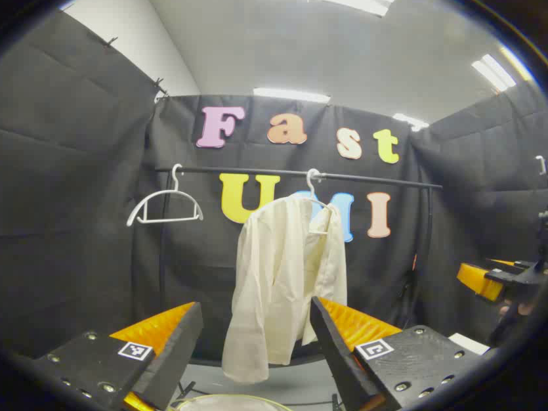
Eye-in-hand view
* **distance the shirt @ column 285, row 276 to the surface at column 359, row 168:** 106.4 centimeters
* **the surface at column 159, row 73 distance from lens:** 147.6 centimeters
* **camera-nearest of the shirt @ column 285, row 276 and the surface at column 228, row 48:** the shirt @ column 285, row 276
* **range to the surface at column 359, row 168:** 130.0 centimeters
